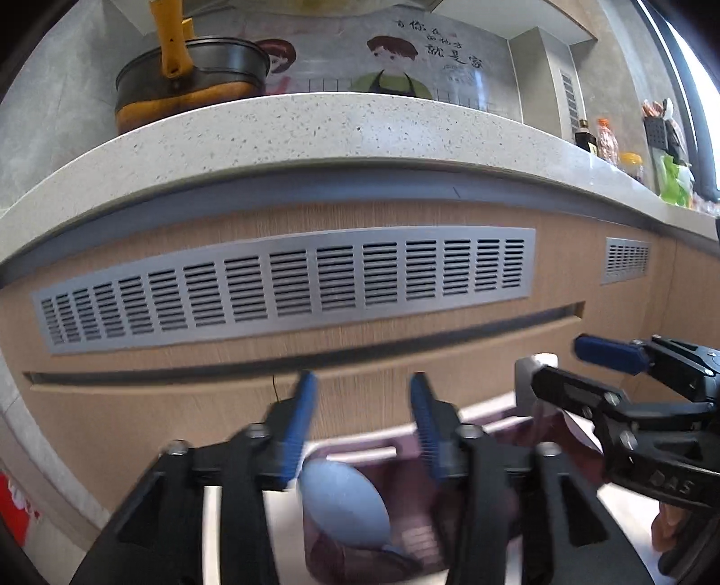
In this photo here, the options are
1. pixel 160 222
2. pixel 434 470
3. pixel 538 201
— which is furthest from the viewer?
pixel 538 201

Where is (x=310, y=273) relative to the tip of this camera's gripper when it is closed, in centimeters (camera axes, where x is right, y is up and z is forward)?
(-3.9, 5.9, 8.3)

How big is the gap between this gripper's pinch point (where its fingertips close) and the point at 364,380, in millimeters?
139

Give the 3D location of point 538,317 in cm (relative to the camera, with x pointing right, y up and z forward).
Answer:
(23.0, -1.7, 30.6)

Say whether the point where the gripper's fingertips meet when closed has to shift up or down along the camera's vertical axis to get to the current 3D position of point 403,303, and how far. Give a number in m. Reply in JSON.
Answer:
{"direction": "up", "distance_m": 0.035}

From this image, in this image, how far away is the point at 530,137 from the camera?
18.9 centimetres

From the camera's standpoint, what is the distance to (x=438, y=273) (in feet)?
0.79

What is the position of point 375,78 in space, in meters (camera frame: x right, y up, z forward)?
(0.044, 0.658, 0.607)

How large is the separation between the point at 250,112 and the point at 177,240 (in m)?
0.11

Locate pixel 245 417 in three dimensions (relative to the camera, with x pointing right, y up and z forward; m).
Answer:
(-0.118, -0.115, 0.247)

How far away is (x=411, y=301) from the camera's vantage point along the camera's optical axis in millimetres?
242

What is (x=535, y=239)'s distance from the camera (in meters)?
0.26

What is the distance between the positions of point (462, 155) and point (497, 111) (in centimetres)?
86.3

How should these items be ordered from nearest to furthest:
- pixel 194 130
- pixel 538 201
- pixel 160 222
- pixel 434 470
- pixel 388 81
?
pixel 434 470 < pixel 194 130 < pixel 160 222 < pixel 538 201 < pixel 388 81

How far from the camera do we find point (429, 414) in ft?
0.29

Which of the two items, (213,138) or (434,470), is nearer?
(434,470)

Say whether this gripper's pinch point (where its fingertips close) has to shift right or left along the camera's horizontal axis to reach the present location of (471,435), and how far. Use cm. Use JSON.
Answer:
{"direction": "right", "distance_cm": 3.4}

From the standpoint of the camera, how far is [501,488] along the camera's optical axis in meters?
0.05

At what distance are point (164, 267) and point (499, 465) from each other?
0.796 ft

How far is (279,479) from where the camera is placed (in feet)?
0.21

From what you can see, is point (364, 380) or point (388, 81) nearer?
point (364, 380)

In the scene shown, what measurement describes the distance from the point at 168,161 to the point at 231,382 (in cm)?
19.9

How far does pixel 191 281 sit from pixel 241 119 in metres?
0.13

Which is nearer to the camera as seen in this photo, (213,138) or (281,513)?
(213,138)

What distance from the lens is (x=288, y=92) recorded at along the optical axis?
1.887 ft

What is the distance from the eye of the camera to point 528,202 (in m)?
0.24

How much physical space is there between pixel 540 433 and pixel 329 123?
0.26 m
